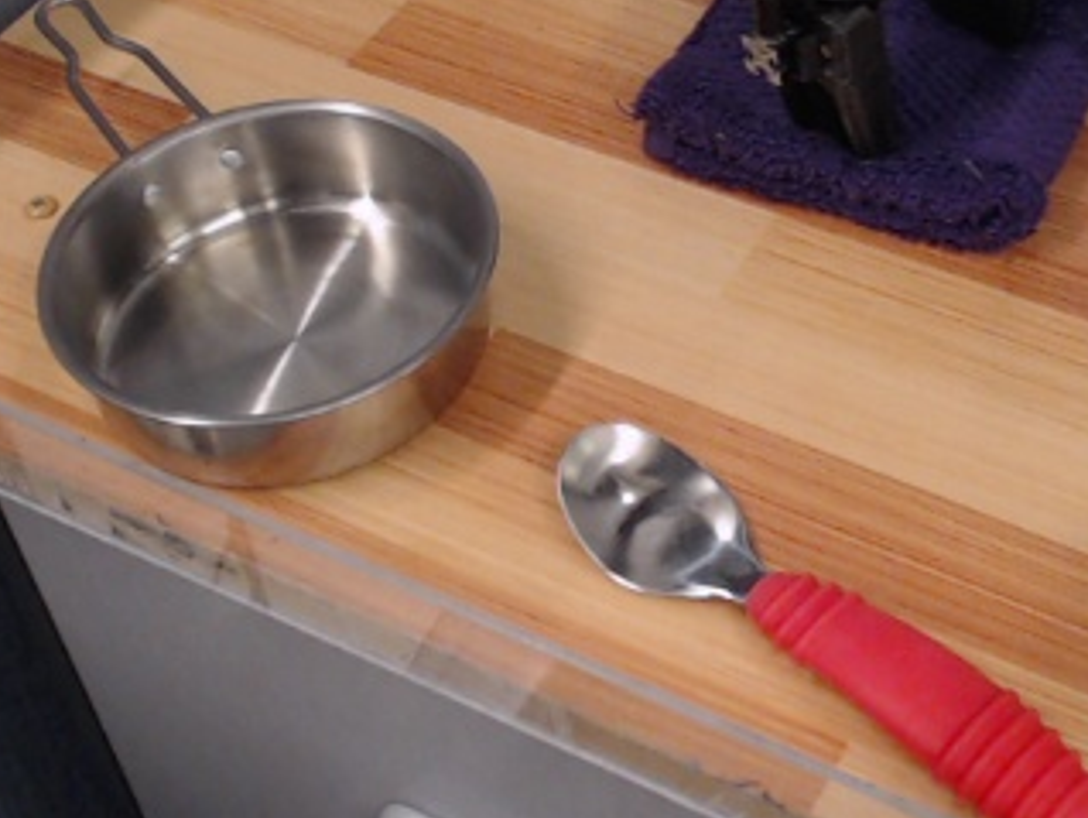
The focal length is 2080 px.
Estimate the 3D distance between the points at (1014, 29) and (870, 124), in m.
0.057
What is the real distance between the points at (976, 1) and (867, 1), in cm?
6.6
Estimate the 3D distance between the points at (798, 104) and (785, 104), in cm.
0.5
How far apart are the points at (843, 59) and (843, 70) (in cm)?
0.3
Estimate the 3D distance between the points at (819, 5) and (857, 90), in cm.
2.3
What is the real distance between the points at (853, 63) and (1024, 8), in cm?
7.2
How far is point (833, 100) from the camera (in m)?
0.480
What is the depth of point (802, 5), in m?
0.450
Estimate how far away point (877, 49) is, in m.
0.461
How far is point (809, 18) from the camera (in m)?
0.451
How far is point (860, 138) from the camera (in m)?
0.475
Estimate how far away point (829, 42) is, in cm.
45.1
